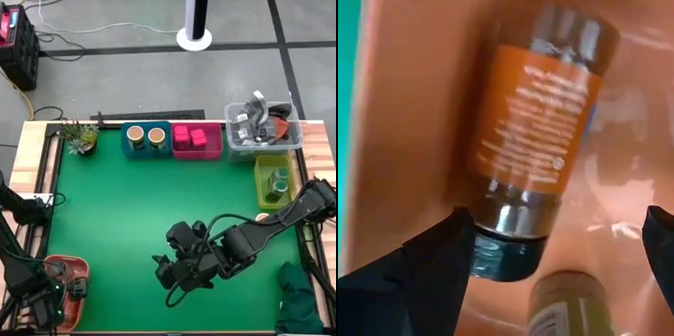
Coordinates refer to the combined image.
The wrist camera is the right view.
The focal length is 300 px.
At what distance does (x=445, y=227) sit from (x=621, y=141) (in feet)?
0.323

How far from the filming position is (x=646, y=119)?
142mm

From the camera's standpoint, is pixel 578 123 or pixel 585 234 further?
pixel 585 234

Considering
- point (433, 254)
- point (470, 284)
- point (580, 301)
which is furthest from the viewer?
point (470, 284)

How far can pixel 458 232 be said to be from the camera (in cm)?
8.7

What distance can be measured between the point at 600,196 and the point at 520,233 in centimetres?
5.9

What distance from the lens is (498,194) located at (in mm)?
112

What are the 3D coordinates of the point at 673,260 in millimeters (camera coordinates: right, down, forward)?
(48, 27, 82)

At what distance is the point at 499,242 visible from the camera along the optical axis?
114 mm

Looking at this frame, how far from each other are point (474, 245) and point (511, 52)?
0.067 metres

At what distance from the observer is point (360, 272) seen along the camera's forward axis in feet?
0.210

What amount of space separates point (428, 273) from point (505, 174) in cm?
5.0

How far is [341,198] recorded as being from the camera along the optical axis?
17.9 cm

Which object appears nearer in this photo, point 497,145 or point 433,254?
point 433,254

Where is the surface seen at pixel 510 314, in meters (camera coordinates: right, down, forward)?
(0.003, 0.089, 0.183)

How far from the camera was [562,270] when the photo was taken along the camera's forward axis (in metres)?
0.166

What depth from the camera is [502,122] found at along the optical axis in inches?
4.28
